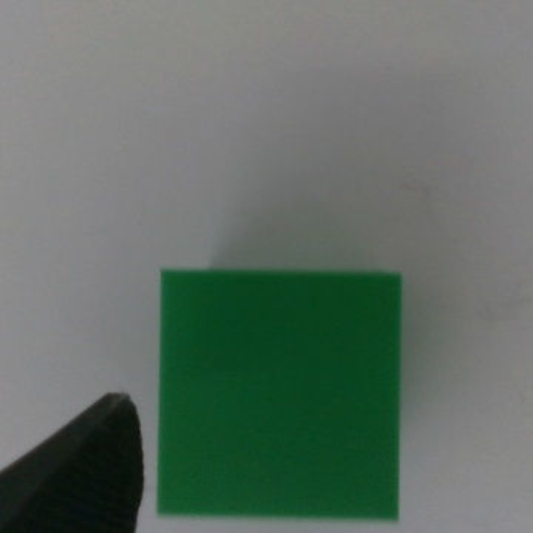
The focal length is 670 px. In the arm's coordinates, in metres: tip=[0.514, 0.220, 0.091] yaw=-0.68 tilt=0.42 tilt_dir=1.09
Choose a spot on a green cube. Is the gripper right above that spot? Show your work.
Green cube: at (280, 391)
Where the gripper would land: (349, 419)
Gap right in the picture ≈ -0.015 m
Gap up in the picture ≈ 0.006 m
Picture right, in the arm's axes = (cos(yaw), sin(yaw)) = (cos(-0.68), sin(-0.68)) = (0.778, -0.629)
Picture up, in the arm's axes = (-sin(yaw), cos(yaw)) = (0.629, 0.778)
Move = gap right × picture right + gap up × picture up = -0.015 × (0.778, -0.629) + 0.006 × (0.629, 0.778) = (-0.008, 0.014) m
Goal = tip + move = (0.514, 0.220) + (-0.008, 0.014) = (0.506, 0.234) m
Distance to move = √((-0.008)² + 0.014²) = 0.016 m
Lined up (within 0.02 m)? 0.016 < 0.02, so yes
